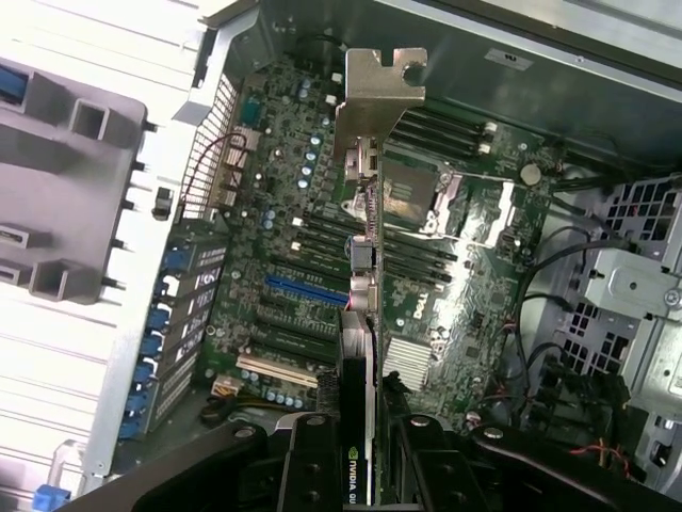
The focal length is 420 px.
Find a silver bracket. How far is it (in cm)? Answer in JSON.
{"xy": [629, 283], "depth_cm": 32.9}
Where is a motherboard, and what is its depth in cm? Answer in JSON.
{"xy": [467, 178], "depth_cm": 39.5}
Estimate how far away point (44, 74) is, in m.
0.397
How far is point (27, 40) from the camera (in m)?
0.399
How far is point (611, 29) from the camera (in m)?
0.410
